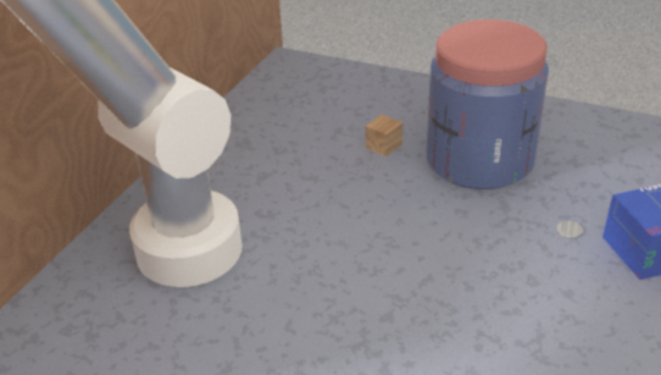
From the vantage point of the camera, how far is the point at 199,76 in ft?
2.38

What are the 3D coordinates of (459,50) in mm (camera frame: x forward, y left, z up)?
(603, -93, 99)

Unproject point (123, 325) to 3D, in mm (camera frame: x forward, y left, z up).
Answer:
(539, 140, -93)

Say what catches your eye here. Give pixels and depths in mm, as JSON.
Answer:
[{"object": "coin", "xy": [570, 230], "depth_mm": 600}, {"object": "block", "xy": [383, 134], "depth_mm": 675}, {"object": "jar", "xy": [485, 103], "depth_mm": 592}]

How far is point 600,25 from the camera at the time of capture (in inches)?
90.98

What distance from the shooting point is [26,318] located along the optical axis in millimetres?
547

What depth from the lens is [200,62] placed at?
2.371 feet

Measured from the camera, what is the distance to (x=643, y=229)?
0.54 meters

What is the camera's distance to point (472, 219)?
0.62m

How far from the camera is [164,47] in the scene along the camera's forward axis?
66.6 cm

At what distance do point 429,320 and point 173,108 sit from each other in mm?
214

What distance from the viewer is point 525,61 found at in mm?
586
